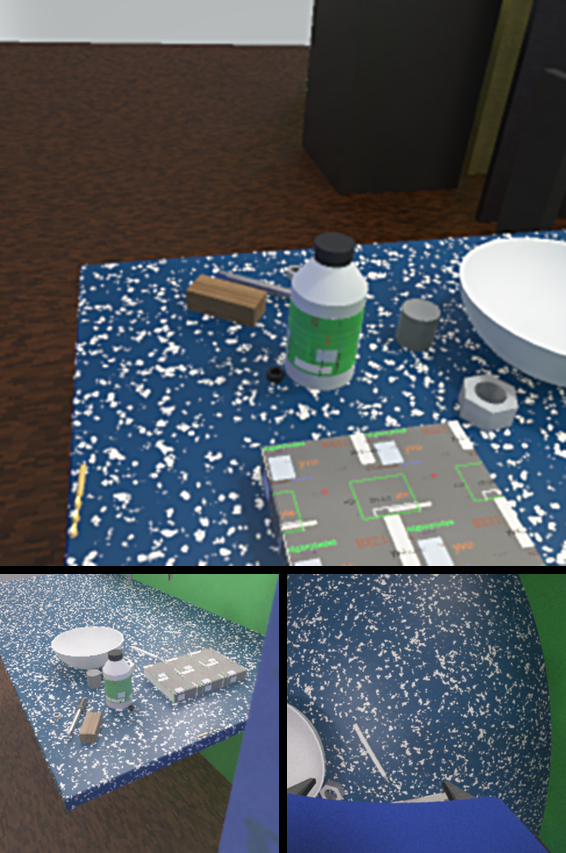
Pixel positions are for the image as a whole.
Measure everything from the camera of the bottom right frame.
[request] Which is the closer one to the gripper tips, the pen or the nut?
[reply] The pen.
